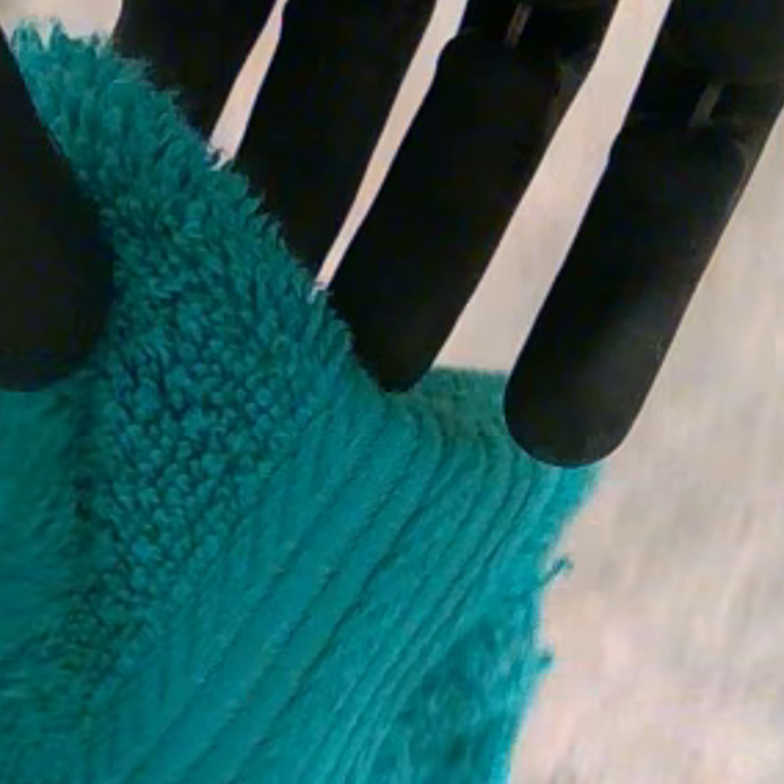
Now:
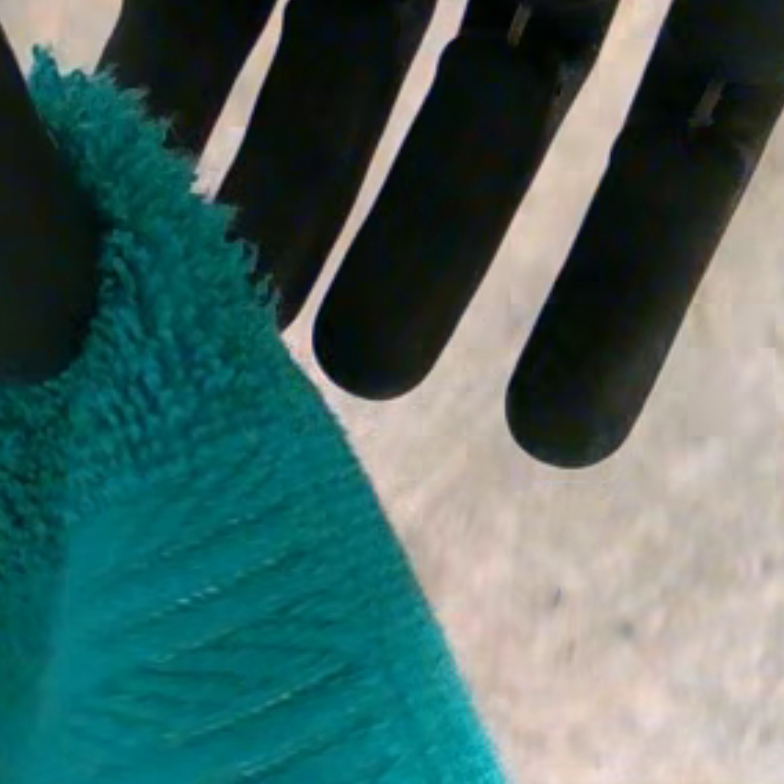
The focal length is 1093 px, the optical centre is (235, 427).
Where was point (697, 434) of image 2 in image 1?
[693, 393]
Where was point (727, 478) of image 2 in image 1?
[719, 432]
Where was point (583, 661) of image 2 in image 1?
[560, 599]
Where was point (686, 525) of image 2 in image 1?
[670, 485]
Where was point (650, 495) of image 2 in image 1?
[638, 450]
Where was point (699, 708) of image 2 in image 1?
[665, 655]
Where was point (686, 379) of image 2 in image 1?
[691, 331]
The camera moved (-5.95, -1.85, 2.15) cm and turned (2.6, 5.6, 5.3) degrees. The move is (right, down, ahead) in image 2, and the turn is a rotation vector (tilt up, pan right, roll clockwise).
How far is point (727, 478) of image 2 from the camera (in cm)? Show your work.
Same point in image 1: (719, 432)
Lens distortion: small
Corrected for the turn = (719, 432) rotated by (-2.6, -5.6, -5.3) degrees = (597, 442)
Shift in x = 597 - 727 = -130 px
Pixels from centre = 597 - 235 = 362 px
Depth = (focal length * move right - pixels from centre * move ahead) / shift = (1093 * (-5.95) - 362 * 2.15) / (-130) = (-6503.35 - 778.3) / (-130) = -7281.65 / (-130) = 56.0 cm
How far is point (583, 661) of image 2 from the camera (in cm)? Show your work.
Same point in image 1: (560, 599)
Lens distortion: small
Corrected for the turn = (560, 599) rotated by (-2.6, -5.6, -5.3) degrees = (465, 620)
Shift in x = 465 - 583 = -118 px
Pixels from centre = 465 - 235 = 230 px
Depth = (focal length * move right - pixels from centre * move ahead) / shift = (1093 * (-5.95) - 230 * 2.15) / (-118) = (-6503.35 - 494.5) / (-118) = -6997.85 / (-118) = 59.3 cm
